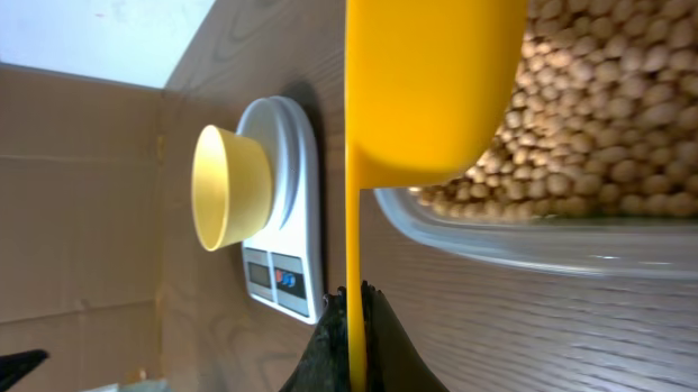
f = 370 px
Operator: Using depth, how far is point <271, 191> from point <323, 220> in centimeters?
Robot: 5.4 centimetres
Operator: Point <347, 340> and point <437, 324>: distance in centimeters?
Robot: 17.5 centimetres
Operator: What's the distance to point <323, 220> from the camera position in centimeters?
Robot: 33.6 centimetres
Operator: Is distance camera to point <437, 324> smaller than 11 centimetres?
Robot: No
